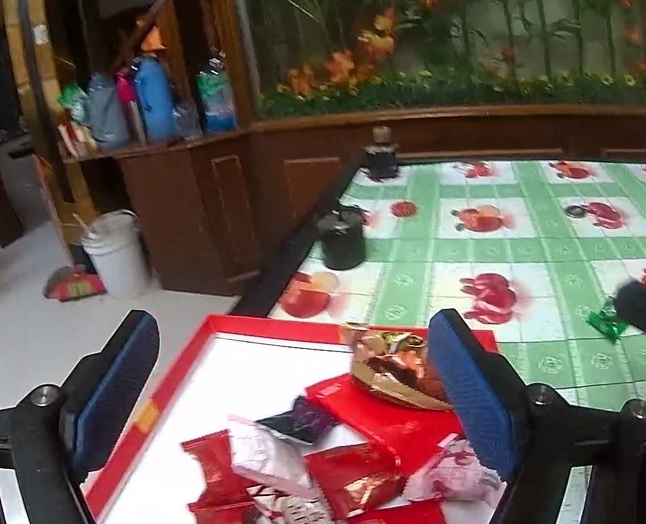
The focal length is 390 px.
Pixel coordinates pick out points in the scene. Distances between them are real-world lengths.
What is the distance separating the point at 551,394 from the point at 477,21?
4.867ft

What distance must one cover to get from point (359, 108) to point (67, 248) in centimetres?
181.4

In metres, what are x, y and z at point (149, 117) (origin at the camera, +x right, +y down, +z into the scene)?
(-0.752, -0.614, 1.496)

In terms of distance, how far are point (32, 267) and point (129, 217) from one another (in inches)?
48.62

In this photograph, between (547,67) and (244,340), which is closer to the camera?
(244,340)

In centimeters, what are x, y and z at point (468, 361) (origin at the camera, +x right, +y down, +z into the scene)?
(3.6, 2.6, 9.2)

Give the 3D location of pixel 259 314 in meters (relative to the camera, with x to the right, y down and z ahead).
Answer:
(-0.066, 0.057, 0.408)

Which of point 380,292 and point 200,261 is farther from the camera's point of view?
point 200,261

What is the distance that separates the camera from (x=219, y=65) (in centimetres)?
141.8

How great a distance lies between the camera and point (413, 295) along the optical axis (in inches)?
16.56

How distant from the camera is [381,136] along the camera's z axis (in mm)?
707

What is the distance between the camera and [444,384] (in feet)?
0.34

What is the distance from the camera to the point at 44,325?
169.8cm

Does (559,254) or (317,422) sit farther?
(559,254)

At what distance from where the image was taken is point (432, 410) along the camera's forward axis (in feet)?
0.82

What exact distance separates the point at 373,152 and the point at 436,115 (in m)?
0.71

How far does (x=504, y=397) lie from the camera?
76 millimetres

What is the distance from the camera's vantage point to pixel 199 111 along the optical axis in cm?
150.3

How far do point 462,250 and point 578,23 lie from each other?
1.30 m

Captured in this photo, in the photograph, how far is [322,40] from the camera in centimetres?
130.7

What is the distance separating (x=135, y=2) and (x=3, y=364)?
3731 mm

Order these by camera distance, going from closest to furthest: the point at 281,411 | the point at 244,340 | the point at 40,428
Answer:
the point at 40,428, the point at 281,411, the point at 244,340

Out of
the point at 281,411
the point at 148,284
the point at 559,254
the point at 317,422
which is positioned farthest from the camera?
the point at 148,284
